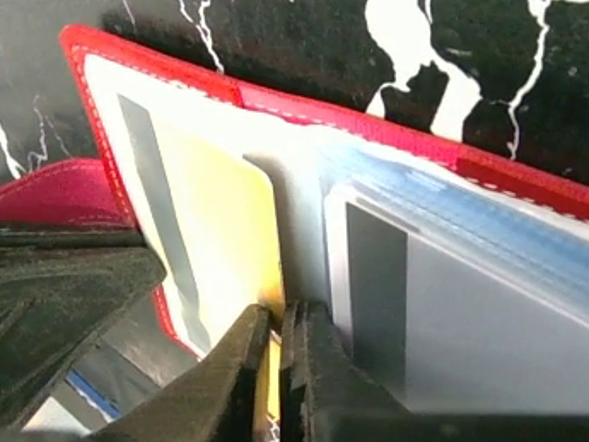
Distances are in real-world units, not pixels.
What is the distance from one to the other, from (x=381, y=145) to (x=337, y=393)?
0.136 ft

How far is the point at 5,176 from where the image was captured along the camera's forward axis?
0.26 meters

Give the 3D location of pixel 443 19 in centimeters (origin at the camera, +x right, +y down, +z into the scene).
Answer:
(2.0, -2.7, 9.2)

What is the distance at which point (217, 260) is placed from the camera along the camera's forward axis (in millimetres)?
157

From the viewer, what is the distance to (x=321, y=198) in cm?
12.0

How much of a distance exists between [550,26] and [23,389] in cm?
15.2

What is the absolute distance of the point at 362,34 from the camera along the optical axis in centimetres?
10.3

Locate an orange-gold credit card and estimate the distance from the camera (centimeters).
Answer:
(215, 219), 14.8 centimeters

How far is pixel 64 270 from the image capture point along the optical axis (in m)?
0.16

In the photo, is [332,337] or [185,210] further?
[185,210]

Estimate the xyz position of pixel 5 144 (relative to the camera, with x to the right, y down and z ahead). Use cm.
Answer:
(-10.0, -2.7, 23.7)

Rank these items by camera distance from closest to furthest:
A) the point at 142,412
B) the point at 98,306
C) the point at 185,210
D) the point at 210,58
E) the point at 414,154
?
the point at 142,412 < the point at 414,154 < the point at 210,58 < the point at 185,210 < the point at 98,306

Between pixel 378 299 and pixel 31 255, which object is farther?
pixel 31 255

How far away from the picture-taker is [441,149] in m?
0.10

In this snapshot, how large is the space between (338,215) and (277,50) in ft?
0.10

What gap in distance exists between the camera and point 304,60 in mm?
114

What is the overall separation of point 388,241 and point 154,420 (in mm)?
49

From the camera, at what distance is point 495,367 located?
10.8 cm
